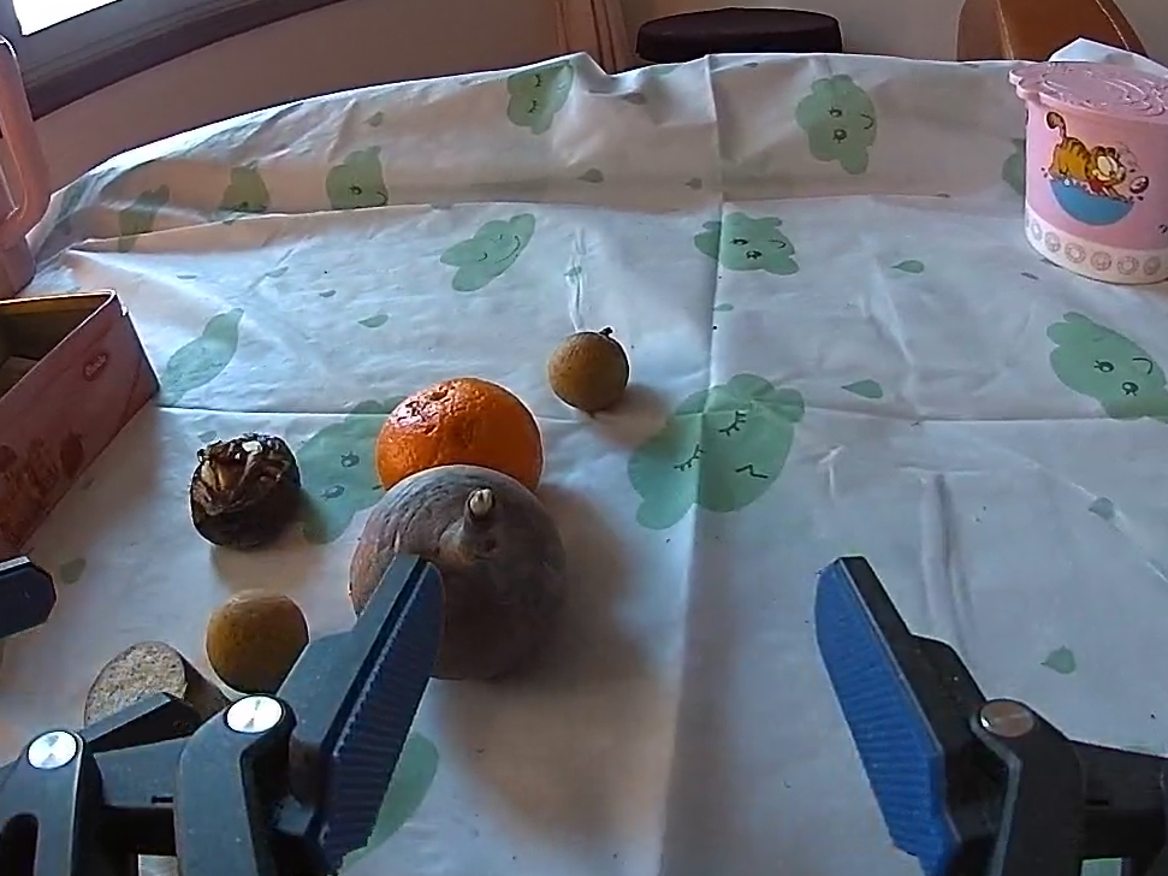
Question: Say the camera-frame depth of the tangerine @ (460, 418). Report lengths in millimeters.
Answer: Roughly 188 mm.

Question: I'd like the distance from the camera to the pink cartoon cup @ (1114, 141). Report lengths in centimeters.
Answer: 24 cm, roughly.

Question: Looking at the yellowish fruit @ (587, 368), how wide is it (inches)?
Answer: Something like 1 in.

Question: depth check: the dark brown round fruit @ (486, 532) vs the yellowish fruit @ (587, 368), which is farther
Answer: Farther: the yellowish fruit

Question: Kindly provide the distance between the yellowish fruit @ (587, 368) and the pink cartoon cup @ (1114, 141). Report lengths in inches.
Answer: It comes to 9 in.

